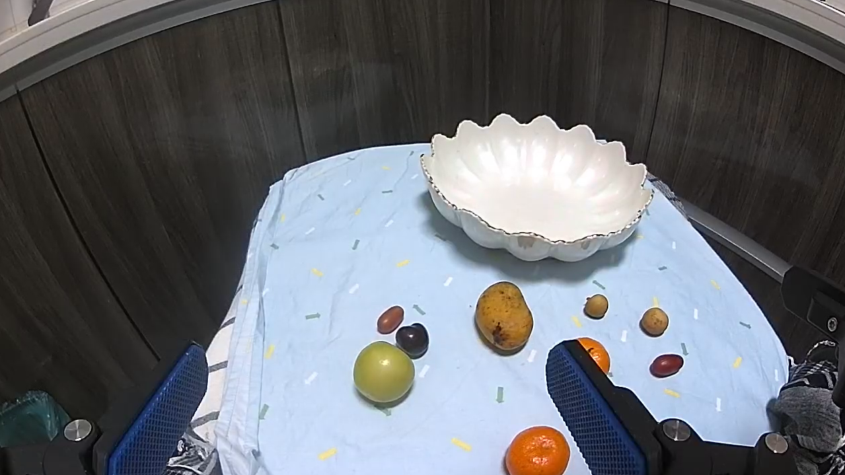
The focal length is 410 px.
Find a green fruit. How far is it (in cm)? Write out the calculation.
Pixel: (383, 373)
Edge pixels: (358, 356), (408, 390)
Size in the image = √((408 − 358)² + (390 − 356)²) = 60 px
Actual size ≈ 4.6 cm
Distance = focal length × actual size / size in the image = 410 × 4.6 / 60 = 31.4 cm
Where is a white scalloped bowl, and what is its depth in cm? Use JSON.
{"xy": [536, 191], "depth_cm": 52.6}
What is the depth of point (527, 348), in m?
0.340
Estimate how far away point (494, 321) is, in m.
0.334
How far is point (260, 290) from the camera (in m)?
0.416
